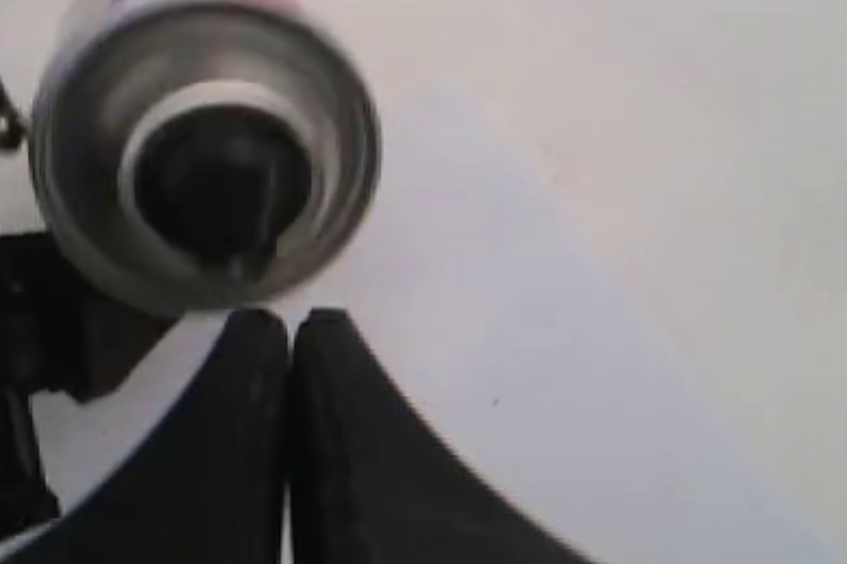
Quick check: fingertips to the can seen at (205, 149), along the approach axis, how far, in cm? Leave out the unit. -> 7.4
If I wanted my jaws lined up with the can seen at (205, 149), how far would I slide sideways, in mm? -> 13 to the left
